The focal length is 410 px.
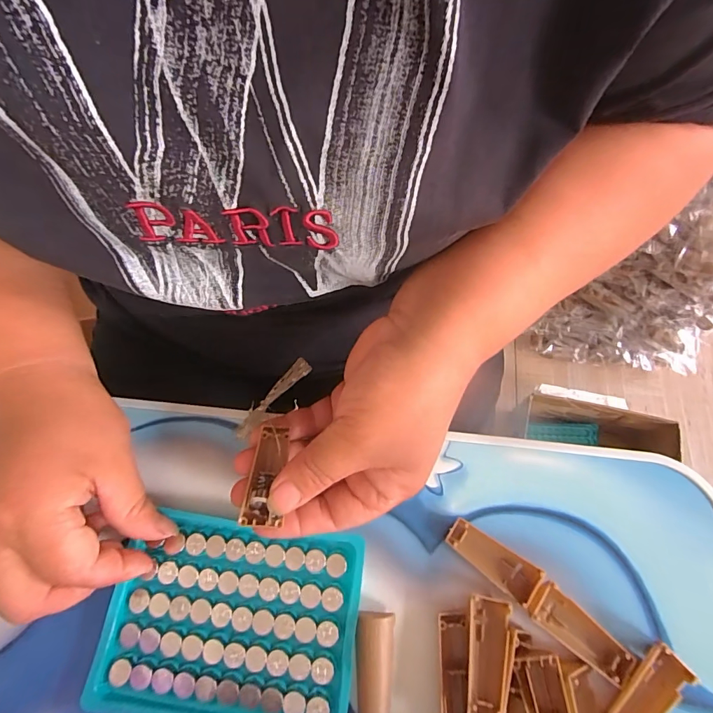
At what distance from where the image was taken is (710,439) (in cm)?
73.1

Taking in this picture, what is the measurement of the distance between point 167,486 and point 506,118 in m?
0.26

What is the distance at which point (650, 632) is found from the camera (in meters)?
0.21

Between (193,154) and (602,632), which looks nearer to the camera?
(193,154)

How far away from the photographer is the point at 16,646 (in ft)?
0.78

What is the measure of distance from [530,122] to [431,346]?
98mm

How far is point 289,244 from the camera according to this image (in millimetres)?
185

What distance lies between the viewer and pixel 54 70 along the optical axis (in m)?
0.14

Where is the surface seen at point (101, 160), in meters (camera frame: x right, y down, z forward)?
(-0.095, -0.073, 0.154)

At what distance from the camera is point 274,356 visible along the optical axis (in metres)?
0.33

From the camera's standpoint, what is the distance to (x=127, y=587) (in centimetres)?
23.2

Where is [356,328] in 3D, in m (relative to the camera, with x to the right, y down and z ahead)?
(0.000, -0.022, 0.307)

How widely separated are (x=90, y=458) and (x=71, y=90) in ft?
0.51

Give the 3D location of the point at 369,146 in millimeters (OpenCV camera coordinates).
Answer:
(5, -78, 150)

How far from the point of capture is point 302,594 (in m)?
0.22

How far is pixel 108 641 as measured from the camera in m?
0.22

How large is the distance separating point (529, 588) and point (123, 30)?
299 millimetres

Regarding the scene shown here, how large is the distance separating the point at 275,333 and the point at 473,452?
6.84 inches

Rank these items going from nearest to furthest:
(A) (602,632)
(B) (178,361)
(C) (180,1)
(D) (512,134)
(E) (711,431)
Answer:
1. (C) (180,1)
2. (D) (512,134)
3. (A) (602,632)
4. (B) (178,361)
5. (E) (711,431)

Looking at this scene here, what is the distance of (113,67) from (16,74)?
2.9 centimetres

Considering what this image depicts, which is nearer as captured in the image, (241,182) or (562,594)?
(241,182)

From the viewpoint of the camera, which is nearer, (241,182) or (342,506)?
(241,182)

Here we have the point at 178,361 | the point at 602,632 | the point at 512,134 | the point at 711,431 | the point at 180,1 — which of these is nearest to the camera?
the point at 180,1
